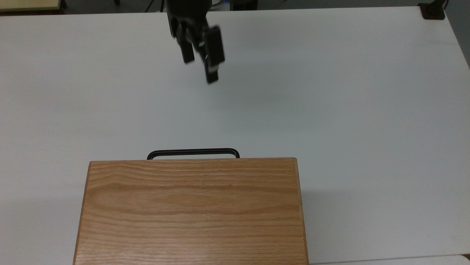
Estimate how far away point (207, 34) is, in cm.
49.7
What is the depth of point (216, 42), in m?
0.51
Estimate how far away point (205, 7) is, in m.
0.51
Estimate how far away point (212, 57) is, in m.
0.52
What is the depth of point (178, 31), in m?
0.57
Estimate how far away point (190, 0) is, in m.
0.49
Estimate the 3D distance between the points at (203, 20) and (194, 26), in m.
0.02
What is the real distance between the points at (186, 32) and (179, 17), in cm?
3.4
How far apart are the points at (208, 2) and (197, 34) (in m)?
0.05
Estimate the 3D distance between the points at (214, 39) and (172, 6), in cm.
7.9
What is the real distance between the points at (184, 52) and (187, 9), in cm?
13.2
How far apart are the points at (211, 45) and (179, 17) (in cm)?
6.5
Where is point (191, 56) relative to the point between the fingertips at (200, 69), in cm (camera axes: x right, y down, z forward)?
-2.0, -3.0, 2.5
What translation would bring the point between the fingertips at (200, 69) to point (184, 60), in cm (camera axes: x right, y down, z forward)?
-3.3, -2.1, 2.1
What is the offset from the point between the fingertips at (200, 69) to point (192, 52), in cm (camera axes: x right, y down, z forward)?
-1.8, -3.7, 2.0
